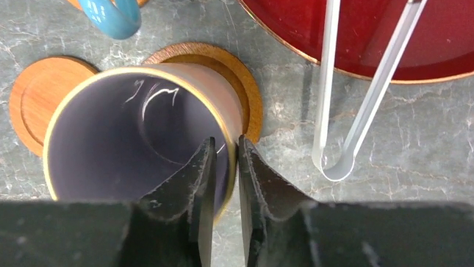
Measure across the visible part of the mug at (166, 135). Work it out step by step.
Actual span ≈ 8.1 cm
Edges: (49, 124), (236, 142)
Apparent span = sqrt((236 - 49)^2 + (142 - 124)^2) = 188 px
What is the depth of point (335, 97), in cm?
25.2
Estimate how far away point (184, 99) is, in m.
0.228
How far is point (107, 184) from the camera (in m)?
0.173
